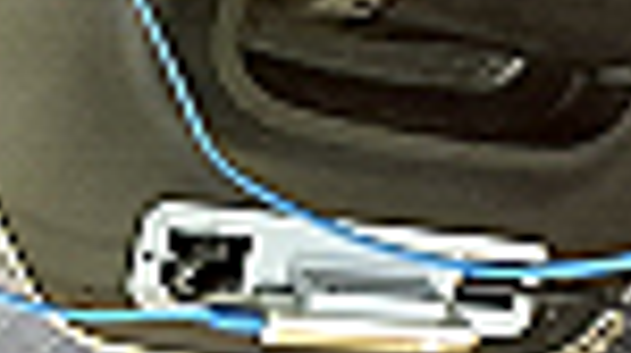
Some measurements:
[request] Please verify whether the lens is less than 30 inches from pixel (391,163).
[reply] yes
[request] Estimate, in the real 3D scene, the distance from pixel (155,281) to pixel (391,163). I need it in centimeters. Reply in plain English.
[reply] A string stretched from pixel (155,281) to pixel (391,163) would measure 12.5 centimeters.
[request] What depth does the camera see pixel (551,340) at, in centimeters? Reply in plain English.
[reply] Seen from the camera, pixel (551,340) lies at a depth of 45.1 centimeters.
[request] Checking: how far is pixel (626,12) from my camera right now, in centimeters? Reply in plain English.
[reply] The distance between the lens and pixel (626,12) is 29.1 centimeters.
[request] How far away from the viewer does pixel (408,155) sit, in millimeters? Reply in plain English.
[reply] Looking through the camera, pixel (408,155) is about 349 millimeters away.
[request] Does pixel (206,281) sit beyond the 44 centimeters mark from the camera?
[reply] no
